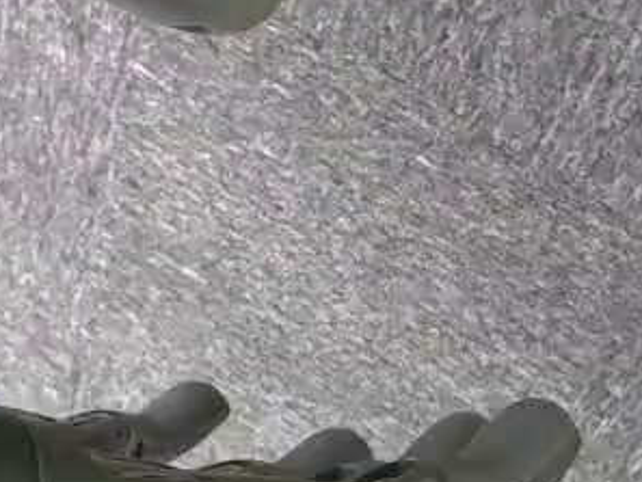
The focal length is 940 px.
Where along the depth axis is the surface at [35, 94], counting from the camera? Measure in cm.
83.9 cm
Where along the depth axis is the surface at [76, 37], counting from the camera? Measure in cm.
78.4 cm
Where along the depth axis is the surface at [225, 286], counting from the camera? Measure in cm.
82.0 cm
